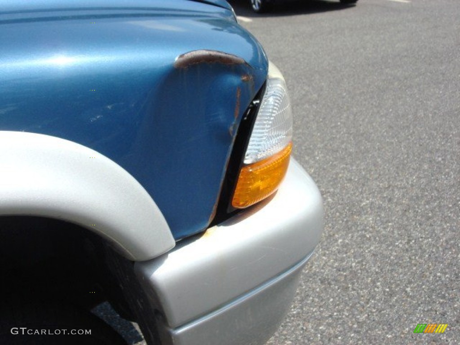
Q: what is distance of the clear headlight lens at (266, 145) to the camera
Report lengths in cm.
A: 188
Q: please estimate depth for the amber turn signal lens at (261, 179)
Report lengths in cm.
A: 188
